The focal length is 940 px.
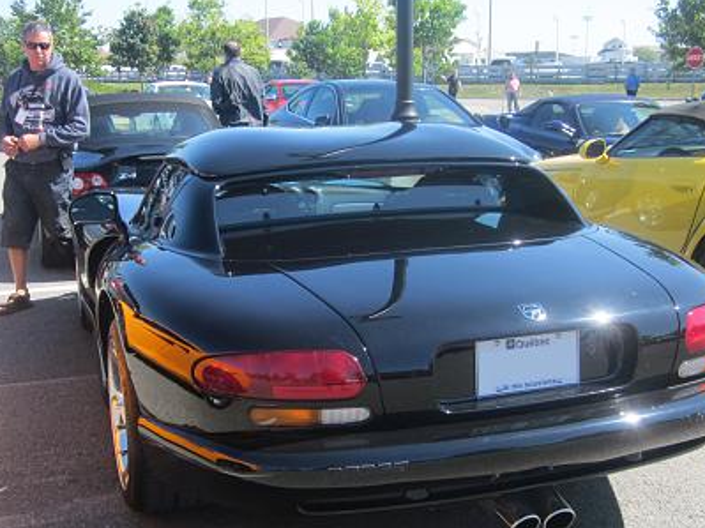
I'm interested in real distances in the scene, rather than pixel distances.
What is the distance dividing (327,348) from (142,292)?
2.85 ft

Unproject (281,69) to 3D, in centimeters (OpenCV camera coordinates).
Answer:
(-497, -1364, 6687)

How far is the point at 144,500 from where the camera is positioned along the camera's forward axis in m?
3.23

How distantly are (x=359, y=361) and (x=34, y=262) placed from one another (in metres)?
6.72

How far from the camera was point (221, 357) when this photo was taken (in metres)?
2.56

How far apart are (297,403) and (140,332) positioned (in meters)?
0.75

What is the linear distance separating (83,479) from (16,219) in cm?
319

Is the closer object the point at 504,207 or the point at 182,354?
the point at 182,354

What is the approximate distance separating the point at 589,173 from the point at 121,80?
5431cm

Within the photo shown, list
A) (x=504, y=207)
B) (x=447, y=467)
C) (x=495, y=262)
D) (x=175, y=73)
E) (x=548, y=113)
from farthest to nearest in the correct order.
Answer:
(x=175, y=73) > (x=548, y=113) > (x=504, y=207) > (x=495, y=262) > (x=447, y=467)

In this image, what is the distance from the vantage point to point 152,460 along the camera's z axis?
306 cm

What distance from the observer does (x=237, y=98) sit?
1022 cm

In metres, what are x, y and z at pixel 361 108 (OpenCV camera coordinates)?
(0.10, -1.72, 10.52)

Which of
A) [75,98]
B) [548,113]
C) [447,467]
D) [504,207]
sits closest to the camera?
[447,467]

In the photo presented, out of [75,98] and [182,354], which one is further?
[75,98]

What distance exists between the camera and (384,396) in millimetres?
2552

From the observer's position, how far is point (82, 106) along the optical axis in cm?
640

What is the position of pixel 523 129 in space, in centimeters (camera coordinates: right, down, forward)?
(222, -174, 1230)

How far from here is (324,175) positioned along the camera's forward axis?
346cm

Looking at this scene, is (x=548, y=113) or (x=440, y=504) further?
(x=548, y=113)

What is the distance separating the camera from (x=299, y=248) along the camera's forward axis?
10.3ft

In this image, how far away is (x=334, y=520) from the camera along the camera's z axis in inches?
132

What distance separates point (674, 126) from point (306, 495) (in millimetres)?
4361
